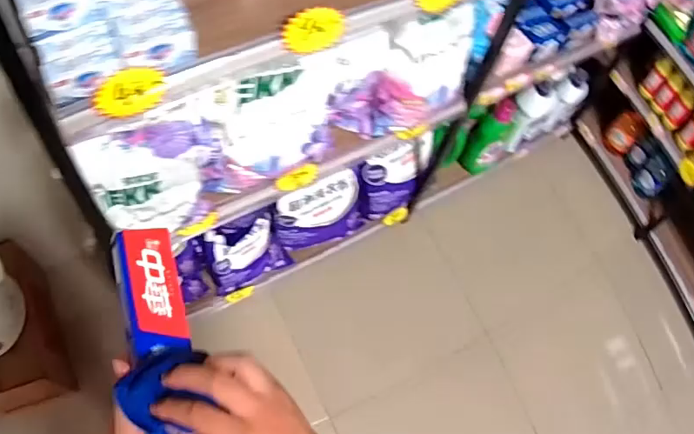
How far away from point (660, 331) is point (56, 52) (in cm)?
246.5

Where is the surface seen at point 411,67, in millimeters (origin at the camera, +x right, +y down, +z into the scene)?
(138, -297, 1046)

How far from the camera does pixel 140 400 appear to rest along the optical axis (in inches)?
14.69

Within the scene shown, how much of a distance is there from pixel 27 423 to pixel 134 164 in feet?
3.87

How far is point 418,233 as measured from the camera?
183.4cm

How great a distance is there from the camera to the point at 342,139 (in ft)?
3.78

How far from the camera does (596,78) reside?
1876mm

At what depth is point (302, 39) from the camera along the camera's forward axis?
28.42 inches

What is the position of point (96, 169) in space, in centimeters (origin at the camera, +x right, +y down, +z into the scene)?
(-40.8, -7.4, 80.4)

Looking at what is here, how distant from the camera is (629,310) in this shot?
2.07 meters

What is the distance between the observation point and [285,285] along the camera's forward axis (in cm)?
169.2

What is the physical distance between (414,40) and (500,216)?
1.14m

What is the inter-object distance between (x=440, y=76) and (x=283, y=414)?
0.87m

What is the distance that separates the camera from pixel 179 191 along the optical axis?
0.89 m

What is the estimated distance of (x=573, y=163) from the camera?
7.149 feet

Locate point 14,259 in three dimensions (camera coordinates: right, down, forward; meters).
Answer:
(-0.915, 0.139, 1.274)
